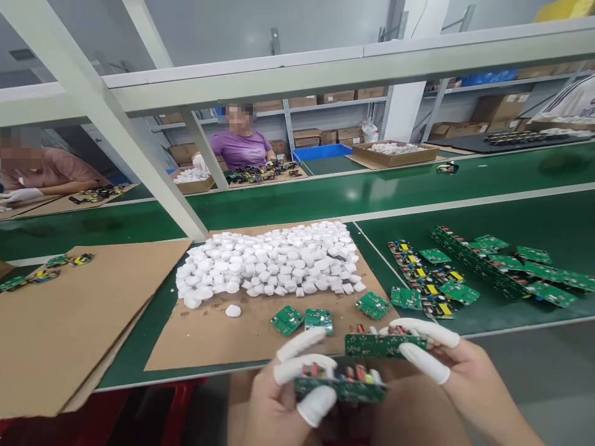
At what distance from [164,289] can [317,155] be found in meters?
1.949

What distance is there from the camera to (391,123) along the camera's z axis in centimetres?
291.0

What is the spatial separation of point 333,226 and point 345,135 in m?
3.277

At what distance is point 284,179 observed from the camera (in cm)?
90.9

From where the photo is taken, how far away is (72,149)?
188.04 inches

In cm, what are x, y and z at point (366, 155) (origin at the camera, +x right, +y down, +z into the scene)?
(36.8, -48.4, 104.2)

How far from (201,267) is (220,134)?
1211mm

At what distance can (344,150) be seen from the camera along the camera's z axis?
1.822m

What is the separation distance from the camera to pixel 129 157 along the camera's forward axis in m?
0.335

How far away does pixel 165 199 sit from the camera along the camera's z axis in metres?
0.411

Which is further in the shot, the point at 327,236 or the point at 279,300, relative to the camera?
the point at 327,236

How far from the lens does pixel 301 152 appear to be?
1.980 meters

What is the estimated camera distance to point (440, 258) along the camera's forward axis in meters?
0.391

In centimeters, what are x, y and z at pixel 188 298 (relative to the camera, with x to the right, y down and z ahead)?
(-19.4, 17.8, 34.0)

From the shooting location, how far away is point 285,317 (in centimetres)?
30.5

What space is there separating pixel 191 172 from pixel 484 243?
1273 mm

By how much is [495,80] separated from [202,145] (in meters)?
3.644

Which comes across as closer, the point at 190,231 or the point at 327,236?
the point at 327,236

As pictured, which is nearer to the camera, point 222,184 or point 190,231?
point 190,231

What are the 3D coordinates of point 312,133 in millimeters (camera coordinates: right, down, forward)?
(225, -1869, 3002)

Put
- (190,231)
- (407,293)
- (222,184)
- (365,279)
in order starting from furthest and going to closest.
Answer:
(222,184) → (190,231) → (365,279) → (407,293)

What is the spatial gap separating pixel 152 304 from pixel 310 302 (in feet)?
1.010

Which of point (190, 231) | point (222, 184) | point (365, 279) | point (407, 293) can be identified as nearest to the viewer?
point (407, 293)
